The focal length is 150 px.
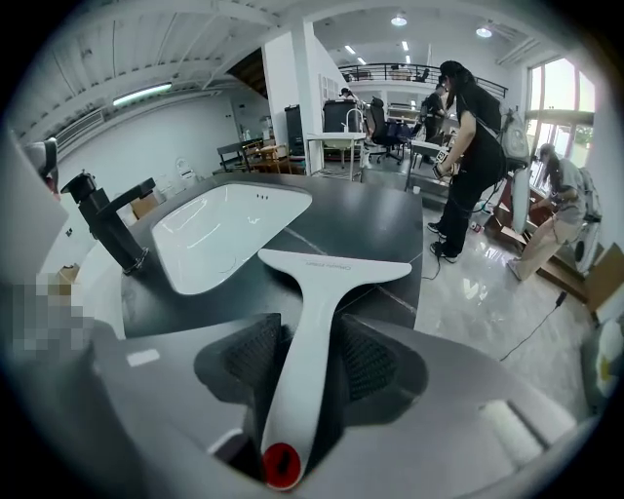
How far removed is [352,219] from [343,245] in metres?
0.063

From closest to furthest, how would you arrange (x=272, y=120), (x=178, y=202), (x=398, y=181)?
(x=178, y=202)
(x=398, y=181)
(x=272, y=120)

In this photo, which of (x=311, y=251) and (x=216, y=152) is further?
(x=216, y=152)

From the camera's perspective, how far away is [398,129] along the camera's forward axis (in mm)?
2007

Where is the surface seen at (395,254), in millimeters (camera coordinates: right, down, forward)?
(98, 11, 160)

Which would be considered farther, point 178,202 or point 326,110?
point 326,110

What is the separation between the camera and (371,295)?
127 mm

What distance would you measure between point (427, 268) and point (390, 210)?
1.169 meters

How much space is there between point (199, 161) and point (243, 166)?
2.266m

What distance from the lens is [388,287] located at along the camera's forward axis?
0.426ft

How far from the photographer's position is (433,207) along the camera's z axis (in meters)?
1.609

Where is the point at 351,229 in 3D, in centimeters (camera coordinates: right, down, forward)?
(5.7, -2.3, 20.8)

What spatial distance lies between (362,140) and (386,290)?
2.266 meters

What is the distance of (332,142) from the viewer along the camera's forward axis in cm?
166.9

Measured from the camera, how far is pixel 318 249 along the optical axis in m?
0.184

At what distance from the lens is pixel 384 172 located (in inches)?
74.29

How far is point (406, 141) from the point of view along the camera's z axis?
1.972m
